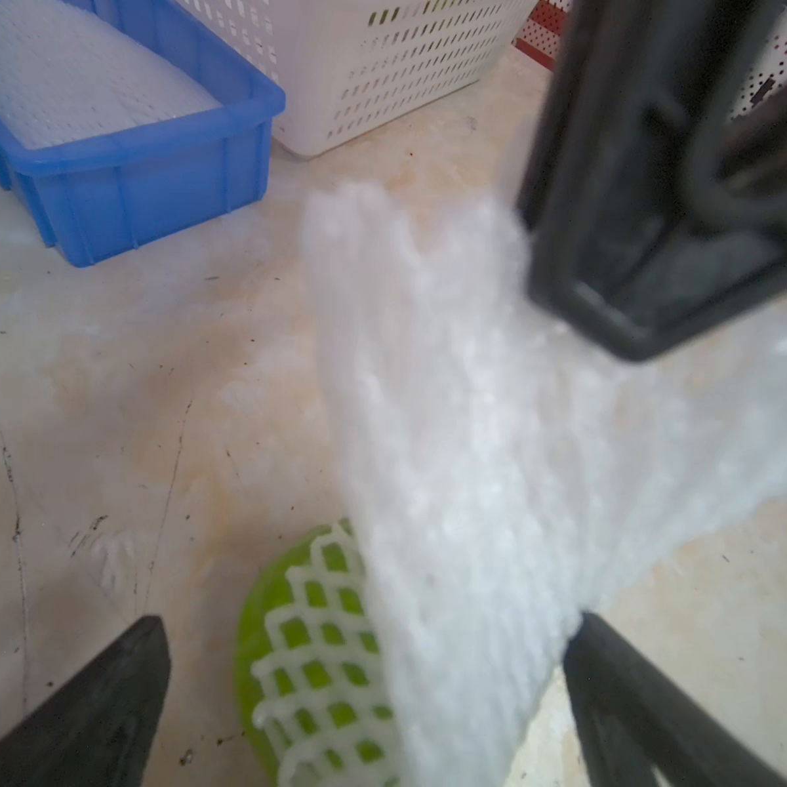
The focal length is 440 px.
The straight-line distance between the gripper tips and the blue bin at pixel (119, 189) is 21 cm.
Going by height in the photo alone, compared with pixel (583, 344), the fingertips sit lower.
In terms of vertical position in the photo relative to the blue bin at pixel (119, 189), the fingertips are further down.
